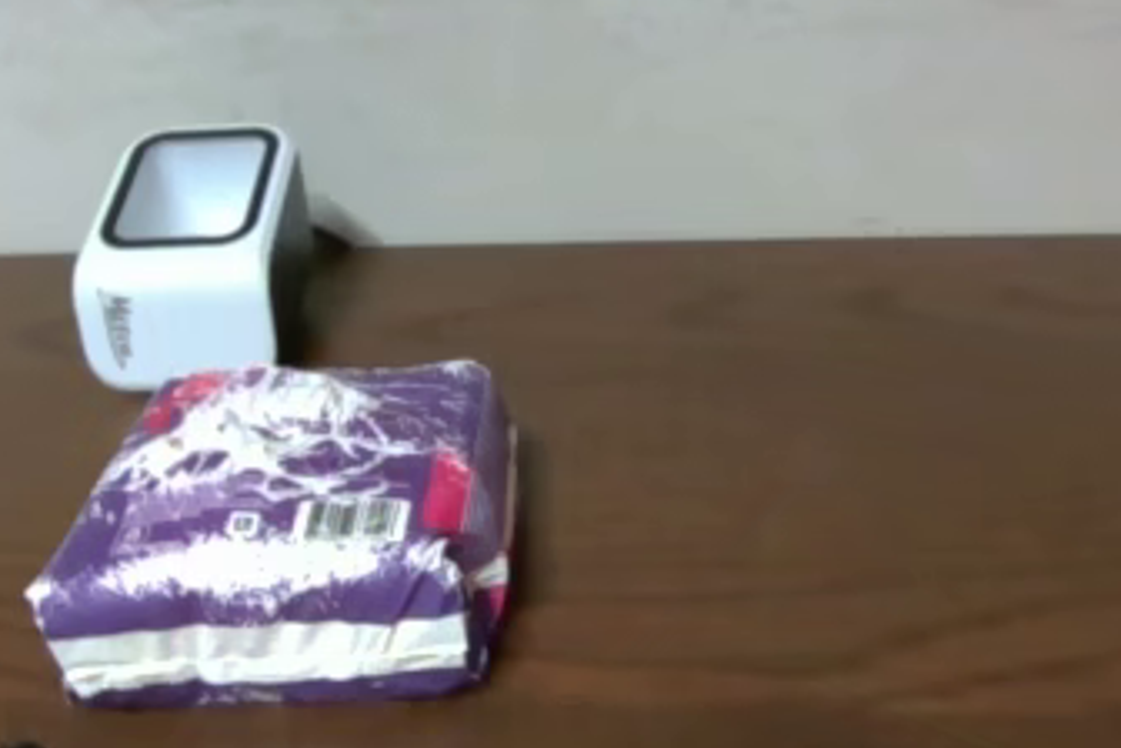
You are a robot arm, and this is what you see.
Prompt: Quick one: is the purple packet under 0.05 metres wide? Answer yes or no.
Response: no

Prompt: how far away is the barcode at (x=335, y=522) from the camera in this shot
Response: 0.309 metres

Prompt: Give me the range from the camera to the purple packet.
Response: 0.300 metres

